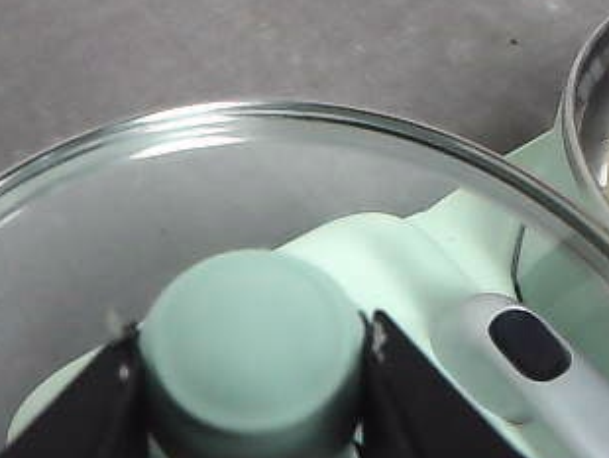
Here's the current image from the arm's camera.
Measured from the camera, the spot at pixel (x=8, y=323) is 175 millimeters away.
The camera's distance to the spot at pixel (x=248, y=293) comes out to 115 millimeters.
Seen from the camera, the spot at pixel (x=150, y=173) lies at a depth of 188 millimeters.
